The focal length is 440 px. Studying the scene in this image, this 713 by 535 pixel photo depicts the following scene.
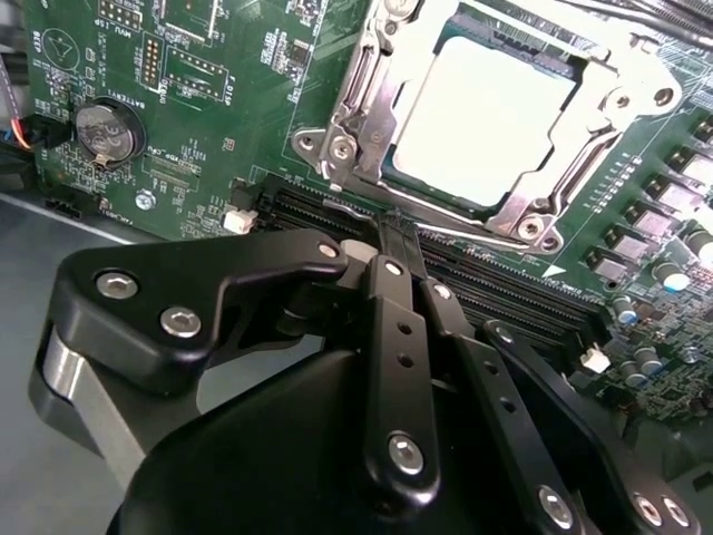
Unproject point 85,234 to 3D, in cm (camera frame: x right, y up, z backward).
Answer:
(-10.6, 1.2, -17.2)

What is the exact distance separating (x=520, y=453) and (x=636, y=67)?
112 millimetres

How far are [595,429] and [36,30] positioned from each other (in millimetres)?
195

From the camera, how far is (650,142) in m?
0.136

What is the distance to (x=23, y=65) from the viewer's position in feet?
0.493

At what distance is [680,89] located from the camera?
12.6cm

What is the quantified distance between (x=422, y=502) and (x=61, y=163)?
0.176 m

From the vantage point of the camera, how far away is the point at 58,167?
0.551ft

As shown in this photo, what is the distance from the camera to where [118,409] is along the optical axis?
2.62 inches

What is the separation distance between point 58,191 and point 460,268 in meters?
0.159

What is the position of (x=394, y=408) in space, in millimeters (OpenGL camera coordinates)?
(7, -24, -72)

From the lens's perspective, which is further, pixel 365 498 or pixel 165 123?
pixel 165 123

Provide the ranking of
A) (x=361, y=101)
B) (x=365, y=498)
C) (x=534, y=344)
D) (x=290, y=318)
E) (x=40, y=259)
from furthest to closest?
(x=534, y=344) > (x=40, y=259) > (x=361, y=101) > (x=290, y=318) > (x=365, y=498)

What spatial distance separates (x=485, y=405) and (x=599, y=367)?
0.353 feet

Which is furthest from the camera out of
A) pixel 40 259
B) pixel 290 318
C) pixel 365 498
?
pixel 40 259

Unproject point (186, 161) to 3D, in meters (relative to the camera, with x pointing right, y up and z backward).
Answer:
(-0.061, 0.037, -0.160)

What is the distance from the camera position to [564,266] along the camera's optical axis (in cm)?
16.5

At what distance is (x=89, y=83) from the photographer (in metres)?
0.147

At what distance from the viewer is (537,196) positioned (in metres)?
0.144

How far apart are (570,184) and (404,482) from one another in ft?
0.380

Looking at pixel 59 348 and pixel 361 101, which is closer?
pixel 59 348

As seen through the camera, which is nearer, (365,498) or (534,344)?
(365,498)

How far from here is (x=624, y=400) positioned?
0.662 feet
